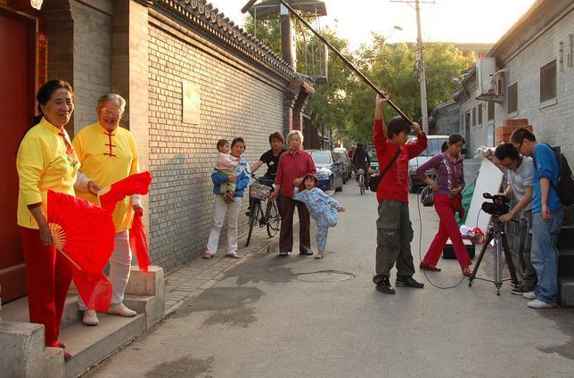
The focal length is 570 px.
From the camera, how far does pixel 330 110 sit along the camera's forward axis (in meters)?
36.6

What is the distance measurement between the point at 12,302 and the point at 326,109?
107ft

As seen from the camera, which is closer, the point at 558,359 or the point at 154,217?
the point at 558,359

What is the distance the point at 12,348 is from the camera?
3311 mm

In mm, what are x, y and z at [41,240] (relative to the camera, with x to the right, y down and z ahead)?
(-1552, 324, 3592)

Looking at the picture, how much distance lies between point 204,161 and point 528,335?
5.51 m

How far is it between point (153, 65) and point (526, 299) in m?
5.18

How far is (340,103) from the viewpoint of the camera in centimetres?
3704

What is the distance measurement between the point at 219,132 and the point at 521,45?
337 inches

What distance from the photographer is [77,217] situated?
149 inches

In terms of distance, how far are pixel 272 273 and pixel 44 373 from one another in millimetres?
4222

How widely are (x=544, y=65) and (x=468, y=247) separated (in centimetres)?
564

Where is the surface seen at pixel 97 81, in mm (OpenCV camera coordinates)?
(-2031, -1152, 6082)

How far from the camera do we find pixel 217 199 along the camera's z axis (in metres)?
8.50

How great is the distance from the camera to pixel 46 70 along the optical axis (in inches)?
217

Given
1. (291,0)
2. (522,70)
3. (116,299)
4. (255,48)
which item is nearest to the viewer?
(116,299)

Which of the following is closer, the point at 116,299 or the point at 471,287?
the point at 116,299

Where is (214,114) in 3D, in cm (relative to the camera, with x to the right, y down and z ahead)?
(-120, -123, 935)

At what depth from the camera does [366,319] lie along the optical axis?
5.34 metres

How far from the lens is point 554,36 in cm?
1104

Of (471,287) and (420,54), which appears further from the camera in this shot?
(420,54)

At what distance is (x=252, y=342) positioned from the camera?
4730 mm

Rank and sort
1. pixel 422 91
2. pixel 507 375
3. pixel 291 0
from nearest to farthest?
1. pixel 507 375
2. pixel 291 0
3. pixel 422 91
